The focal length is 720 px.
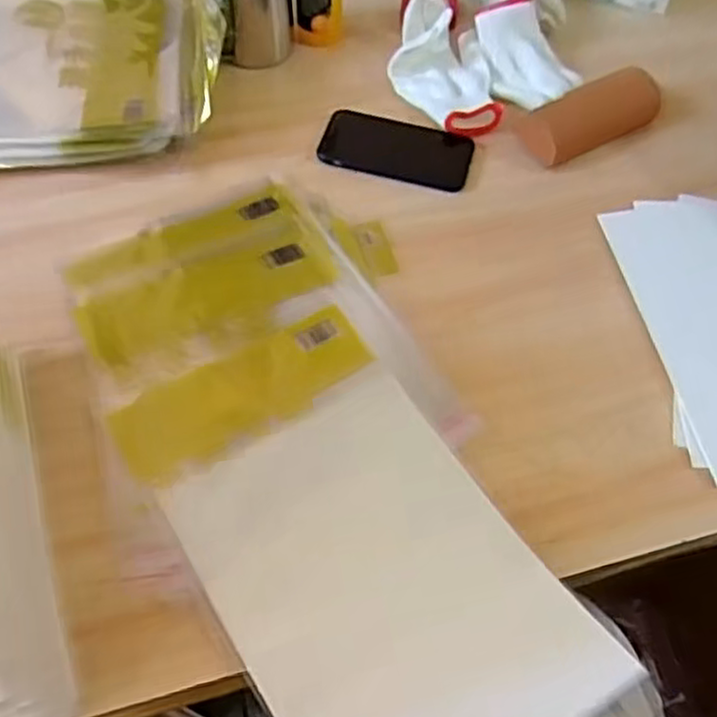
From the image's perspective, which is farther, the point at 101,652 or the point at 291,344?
the point at 291,344

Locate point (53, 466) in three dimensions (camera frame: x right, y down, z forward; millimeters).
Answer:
(-225, 80, 528)

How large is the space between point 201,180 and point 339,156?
0.137m

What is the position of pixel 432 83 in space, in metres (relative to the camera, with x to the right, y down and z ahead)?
(0.080, -0.289, 0.789)

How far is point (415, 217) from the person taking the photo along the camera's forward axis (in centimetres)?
69.2

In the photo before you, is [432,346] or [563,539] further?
[432,346]

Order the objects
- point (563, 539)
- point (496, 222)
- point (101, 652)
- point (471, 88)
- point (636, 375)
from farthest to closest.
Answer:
point (471, 88)
point (496, 222)
point (636, 375)
point (563, 539)
point (101, 652)

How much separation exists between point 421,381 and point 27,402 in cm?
30.9

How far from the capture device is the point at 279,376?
59.7cm

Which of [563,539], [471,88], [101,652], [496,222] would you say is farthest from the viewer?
[471,88]

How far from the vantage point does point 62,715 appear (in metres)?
0.411

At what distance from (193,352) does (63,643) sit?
246 mm

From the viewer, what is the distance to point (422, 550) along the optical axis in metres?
0.513

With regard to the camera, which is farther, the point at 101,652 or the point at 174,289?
the point at 174,289

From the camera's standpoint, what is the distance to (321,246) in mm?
653

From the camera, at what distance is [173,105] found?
720 mm

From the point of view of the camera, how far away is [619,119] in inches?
29.59

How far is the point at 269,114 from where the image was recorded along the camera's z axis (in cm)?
76.2

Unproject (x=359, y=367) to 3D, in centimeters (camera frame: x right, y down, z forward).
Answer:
(0.1, 0.9, 60.0)

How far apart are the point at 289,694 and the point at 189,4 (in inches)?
27.62

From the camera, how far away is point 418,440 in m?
0.565

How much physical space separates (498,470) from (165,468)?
258 mm

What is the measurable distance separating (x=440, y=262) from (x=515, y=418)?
0.168 m
